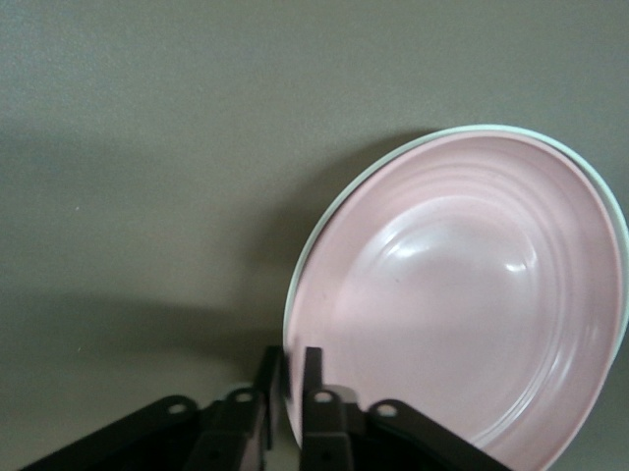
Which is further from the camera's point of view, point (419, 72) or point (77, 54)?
point (419, 72)

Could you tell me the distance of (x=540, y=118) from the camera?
0.202 m

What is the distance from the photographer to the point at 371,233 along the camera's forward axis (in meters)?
0.169

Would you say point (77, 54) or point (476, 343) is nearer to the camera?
point (77, 54)

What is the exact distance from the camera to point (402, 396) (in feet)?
0.609

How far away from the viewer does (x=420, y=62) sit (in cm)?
18.5

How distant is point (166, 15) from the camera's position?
161mm

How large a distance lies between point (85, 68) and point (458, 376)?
0.739 ft

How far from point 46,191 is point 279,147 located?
10.5cm

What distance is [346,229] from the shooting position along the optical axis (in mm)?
164

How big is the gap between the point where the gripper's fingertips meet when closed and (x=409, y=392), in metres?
0.061

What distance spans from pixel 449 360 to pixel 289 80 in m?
0.158

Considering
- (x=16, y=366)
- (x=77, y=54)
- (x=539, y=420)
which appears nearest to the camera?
(x=77, y=54)

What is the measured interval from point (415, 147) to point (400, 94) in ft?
0.147

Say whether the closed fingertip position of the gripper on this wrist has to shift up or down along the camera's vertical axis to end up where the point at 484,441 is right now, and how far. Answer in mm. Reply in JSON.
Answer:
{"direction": "down", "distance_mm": 43}

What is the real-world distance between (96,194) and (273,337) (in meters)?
0.108

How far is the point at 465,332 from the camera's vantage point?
7.59 inches

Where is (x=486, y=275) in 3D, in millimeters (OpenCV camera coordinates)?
(84, 18, 189)

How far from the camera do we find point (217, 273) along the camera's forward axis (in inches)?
7.39

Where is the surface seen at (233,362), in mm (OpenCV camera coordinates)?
(-44, 64, 199)

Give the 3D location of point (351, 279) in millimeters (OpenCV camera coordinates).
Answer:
(15, 18, 171)

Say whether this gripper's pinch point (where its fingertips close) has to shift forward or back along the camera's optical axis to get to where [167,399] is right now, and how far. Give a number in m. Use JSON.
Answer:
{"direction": "back", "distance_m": 0.052}

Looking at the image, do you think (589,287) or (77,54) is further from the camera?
(589,287)

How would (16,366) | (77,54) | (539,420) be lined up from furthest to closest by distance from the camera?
(539,420)
(16,366)
(77,54)

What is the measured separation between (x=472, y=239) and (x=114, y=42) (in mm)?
182

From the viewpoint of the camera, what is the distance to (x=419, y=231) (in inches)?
6.90

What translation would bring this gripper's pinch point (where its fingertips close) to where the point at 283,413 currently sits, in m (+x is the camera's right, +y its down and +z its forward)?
(-0.008, 0.031, 0.038)
